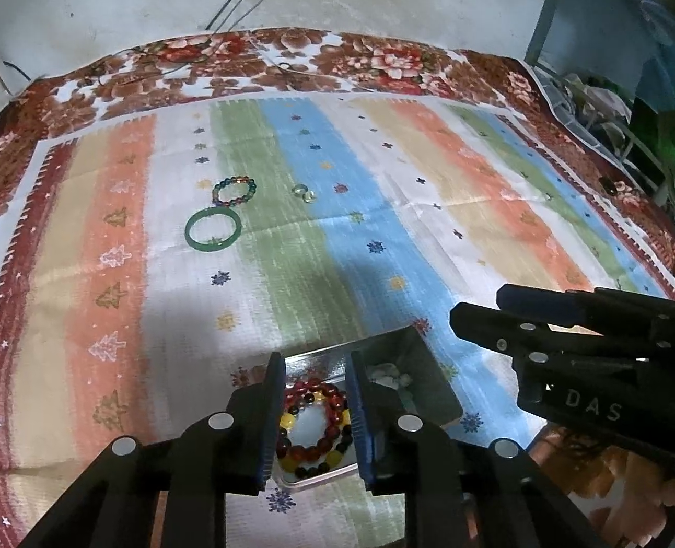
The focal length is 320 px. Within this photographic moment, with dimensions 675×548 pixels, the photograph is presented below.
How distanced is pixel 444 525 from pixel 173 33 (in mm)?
1193

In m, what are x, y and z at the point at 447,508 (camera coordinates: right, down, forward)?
(0.023, 0.046, 0.048)

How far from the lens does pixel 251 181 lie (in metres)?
0.444

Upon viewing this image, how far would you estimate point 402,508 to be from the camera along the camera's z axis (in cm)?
21.7

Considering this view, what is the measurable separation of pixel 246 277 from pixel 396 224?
214 millimetres

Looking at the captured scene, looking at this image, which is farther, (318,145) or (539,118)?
(539,118)

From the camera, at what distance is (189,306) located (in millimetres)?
306

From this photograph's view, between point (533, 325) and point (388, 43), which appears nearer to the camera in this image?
point (533, 325)

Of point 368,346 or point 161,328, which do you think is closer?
point 368,346

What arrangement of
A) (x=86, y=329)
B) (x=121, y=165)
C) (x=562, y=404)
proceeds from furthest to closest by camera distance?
(x=121, y=165) > (x=86, y=329) > (x=562, y=404)

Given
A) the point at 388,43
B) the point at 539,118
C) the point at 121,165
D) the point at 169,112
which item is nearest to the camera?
the point at 121,165

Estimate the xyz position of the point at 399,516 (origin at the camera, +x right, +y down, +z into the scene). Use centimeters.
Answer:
(5.7, 20.5, 21.2)

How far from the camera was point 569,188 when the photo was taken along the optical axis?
25.79 inches

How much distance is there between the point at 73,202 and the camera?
1.215ft

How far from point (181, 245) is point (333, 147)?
317mm

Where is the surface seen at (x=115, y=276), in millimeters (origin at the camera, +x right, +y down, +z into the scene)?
(-259, 1, 311)

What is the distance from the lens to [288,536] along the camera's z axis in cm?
19.0

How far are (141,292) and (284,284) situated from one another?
0.532 ft

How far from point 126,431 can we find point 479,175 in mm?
673

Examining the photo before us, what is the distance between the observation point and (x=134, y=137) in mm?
485

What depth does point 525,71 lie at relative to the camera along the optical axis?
0.969 m

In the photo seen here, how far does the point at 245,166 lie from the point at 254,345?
298 mm

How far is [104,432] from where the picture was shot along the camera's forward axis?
0.204 metres
